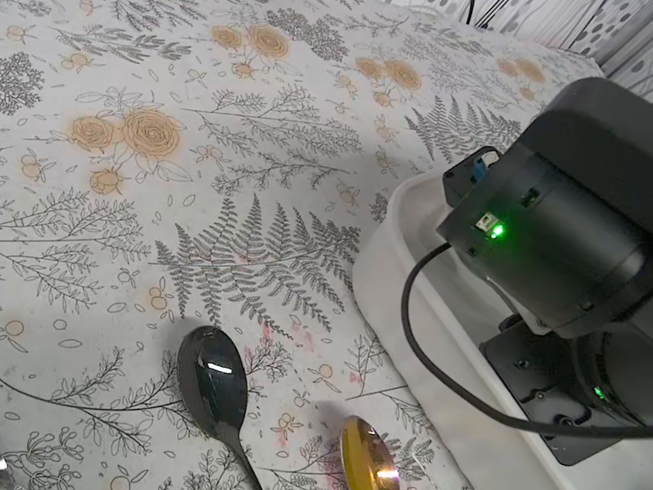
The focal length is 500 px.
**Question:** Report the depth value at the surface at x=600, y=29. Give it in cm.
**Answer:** approx. 77.9 centimeters

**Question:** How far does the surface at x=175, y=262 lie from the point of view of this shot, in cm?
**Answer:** approx. 28.7 centimeters

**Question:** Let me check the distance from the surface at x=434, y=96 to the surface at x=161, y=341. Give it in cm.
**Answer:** approx. 38.2 centimeters

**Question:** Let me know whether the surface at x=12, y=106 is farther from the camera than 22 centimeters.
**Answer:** yes

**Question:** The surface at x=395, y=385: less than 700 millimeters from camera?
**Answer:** yes

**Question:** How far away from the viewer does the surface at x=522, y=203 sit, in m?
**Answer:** approx. 0.195 meters

